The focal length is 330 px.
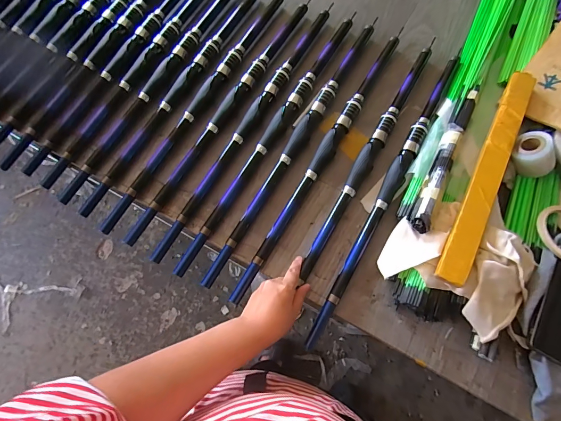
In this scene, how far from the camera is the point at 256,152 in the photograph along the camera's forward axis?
570 mm

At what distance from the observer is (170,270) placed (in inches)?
52.91

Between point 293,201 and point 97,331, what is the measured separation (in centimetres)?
114.5

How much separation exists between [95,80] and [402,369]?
50.11 inches

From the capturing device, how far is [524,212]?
0.514 m

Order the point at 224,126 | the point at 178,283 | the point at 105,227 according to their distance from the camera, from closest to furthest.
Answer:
the point at 105,227 < the point at 224,126 < the point at 178,283

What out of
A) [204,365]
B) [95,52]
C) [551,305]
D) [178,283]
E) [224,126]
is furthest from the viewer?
[178,283]

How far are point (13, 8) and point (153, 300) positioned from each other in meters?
0.995

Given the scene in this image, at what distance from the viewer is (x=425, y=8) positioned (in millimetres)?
695

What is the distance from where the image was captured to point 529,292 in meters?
0.460

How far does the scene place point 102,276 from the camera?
4.407 feet

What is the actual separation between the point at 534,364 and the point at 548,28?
1.936ft

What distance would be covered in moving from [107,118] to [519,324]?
0.753 metres

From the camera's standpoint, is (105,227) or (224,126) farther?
(224,126)

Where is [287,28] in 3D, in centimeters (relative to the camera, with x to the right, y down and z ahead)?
(1.5, -37.8, 68.2)

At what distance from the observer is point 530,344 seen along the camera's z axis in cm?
44.1

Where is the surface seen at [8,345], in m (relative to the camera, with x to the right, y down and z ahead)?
(-1.039, 0.516, 1.255)

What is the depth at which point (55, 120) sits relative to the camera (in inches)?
24.28

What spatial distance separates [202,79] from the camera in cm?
63.0

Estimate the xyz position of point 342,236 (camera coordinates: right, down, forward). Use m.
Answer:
(0.100, 0.042, 0.530)

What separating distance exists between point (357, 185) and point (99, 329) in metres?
1.216

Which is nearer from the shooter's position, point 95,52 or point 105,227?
point 105,227

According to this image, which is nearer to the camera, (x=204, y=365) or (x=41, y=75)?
(x=204, y=365)
